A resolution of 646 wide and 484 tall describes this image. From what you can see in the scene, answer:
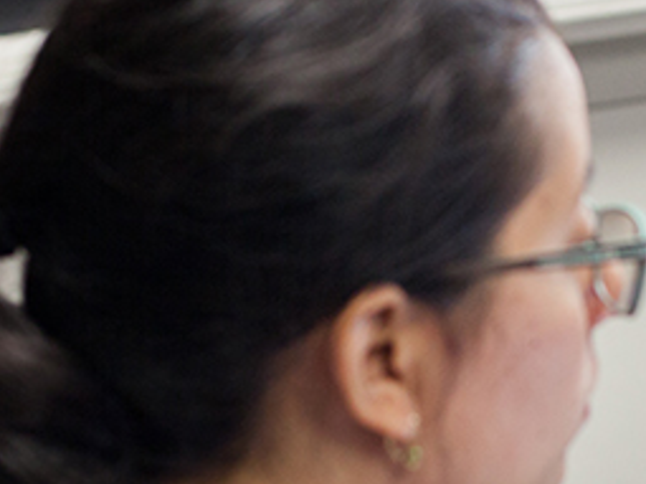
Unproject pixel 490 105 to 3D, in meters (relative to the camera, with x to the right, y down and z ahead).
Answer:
(0.07, -0.05, 0.76)

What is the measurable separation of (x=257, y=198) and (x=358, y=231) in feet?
0.13

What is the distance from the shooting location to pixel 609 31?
1.98 metres

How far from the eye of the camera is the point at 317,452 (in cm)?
81

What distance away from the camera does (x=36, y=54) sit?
79cm

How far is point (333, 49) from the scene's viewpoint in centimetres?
72

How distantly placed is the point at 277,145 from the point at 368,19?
62 mm

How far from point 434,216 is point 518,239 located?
5 cm

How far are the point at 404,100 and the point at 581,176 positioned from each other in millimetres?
112

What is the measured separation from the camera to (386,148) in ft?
2.39

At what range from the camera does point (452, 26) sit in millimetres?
752

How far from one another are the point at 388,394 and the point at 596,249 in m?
0.10

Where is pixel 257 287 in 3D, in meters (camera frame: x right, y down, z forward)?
(-0.02, 0.02, 0.75)

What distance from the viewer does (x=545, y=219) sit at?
787mm

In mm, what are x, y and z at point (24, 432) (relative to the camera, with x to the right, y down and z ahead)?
(-113, 73, 757)

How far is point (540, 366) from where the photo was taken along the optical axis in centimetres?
81

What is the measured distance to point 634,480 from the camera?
7.35 ft

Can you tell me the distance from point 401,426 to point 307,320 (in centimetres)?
7
